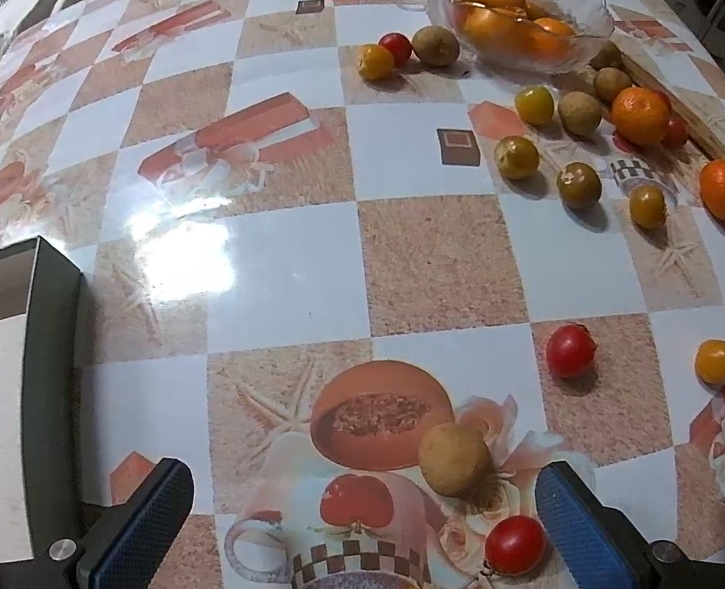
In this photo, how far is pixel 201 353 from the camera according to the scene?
0.516ft

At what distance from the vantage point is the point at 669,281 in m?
0.168

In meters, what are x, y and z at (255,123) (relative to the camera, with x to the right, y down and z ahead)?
(-0.057, -0.093, 0.203)

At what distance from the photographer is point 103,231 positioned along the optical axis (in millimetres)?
181

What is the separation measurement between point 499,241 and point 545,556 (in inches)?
5.27

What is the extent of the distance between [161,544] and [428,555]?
0.095m

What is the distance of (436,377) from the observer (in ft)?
0.500

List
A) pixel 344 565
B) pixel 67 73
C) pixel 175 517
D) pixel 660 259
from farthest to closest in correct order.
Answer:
pixel 67 73
pixel 660 259
pixel 344 565
pixel 175 517

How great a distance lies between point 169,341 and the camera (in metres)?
0.159

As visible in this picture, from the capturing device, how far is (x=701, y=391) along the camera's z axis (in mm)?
146

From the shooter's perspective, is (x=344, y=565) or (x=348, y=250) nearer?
(x=344, y=565)

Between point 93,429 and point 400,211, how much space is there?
167 mm

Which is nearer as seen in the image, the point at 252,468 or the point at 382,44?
the point at 252,468

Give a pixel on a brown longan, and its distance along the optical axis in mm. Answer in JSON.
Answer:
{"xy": [453, 460], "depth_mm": 122}

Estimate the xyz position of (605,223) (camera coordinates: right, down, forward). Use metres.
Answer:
(0.121, -0.039, 0.180)

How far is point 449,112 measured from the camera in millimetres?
205

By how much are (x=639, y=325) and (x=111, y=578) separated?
211 millimetres

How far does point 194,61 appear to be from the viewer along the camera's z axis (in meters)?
0.231
